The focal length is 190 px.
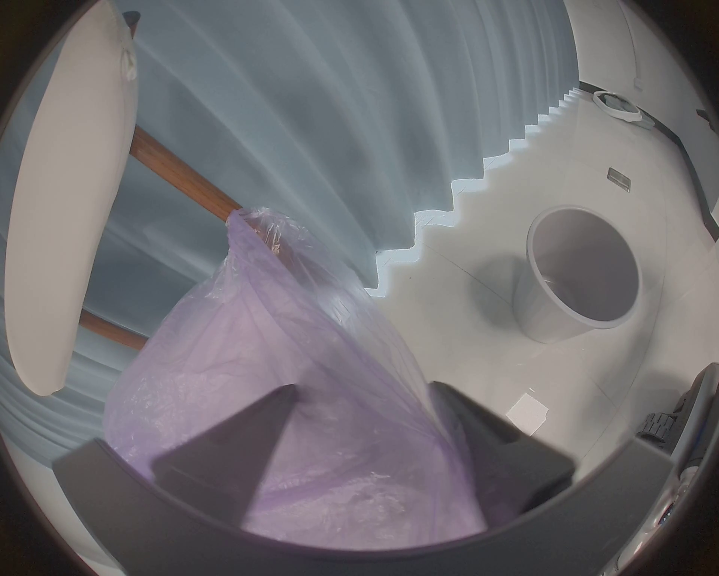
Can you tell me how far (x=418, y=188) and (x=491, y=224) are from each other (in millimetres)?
268

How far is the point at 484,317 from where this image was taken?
0.44 metres

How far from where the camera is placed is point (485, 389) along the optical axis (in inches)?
14.47

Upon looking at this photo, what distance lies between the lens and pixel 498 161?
60.9 centimetres

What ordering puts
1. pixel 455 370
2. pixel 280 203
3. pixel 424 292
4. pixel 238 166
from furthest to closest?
pixel 424 292, pixel 455 370, pixel 280 203, pixel 238 166

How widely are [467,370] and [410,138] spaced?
59.7 cm

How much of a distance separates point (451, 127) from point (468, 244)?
375 millimetres

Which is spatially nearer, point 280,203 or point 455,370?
point 280,203

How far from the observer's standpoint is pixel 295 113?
275 mm

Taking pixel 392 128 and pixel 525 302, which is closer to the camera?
pixel 525 302

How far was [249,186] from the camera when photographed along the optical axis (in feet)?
0.97

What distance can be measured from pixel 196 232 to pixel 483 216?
0.78 m

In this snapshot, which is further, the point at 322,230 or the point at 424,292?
the point at 424,292

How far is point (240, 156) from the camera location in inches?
9.26

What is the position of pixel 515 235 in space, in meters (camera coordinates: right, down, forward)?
(0.483, -0.165, 0.488)

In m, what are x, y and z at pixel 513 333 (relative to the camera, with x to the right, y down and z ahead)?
(0.370, 0.109, 0.385)

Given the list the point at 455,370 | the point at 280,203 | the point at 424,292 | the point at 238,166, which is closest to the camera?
the point at 238,166

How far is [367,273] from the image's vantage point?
552 millimetres

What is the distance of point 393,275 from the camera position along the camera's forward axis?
2.056 feet

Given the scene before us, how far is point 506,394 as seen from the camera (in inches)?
13.30

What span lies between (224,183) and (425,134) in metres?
0.47

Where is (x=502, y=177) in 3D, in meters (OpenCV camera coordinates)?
(0.557, -0.436, 0.585)

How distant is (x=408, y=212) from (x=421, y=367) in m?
0.44
